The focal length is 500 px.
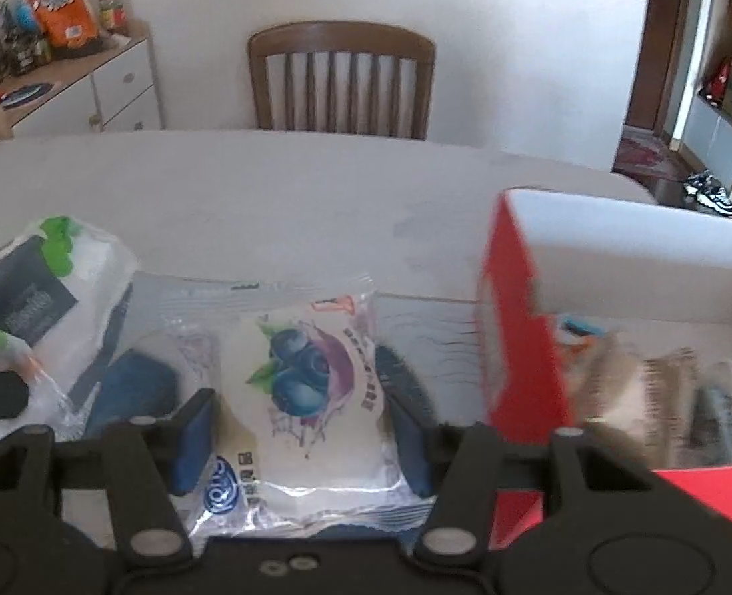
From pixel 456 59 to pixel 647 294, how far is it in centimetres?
95.2

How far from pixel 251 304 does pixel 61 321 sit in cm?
7.9

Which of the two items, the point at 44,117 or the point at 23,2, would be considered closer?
the point at 44,117

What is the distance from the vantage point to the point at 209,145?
0.60 metres

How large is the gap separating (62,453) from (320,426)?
0.07 meters

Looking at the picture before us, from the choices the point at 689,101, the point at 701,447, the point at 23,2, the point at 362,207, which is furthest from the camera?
the point at 689,101

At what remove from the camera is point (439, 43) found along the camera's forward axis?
109.9 centimetres

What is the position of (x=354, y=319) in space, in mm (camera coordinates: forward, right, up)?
(157, -4, -7)

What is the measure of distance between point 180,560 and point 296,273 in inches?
14.78

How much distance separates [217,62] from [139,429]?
128.8cm

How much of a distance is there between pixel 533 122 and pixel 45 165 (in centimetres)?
113.6

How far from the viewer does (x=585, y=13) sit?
3.280 feet

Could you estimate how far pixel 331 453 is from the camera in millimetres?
126

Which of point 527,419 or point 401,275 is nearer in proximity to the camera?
point 527,419

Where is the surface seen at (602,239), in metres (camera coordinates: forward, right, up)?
(0.342, 0.178, 0.042)

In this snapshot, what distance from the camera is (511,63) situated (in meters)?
1.12

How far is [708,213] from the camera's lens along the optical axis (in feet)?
6.79

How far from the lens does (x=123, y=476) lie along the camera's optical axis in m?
0.07

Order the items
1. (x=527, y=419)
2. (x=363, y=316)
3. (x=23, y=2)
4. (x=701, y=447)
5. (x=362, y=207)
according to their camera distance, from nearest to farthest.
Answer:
(x=363, y=316)
(x=527, y=419)
(x=701, y=447)
(x=362, y=207)
(x=23, y=2)

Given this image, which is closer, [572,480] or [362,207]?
[572,480]

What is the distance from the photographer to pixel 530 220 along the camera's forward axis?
33.5 cm

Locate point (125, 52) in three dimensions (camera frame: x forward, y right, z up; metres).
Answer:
(0.982, -0.562, 0.590)

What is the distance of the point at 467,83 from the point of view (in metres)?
1.16
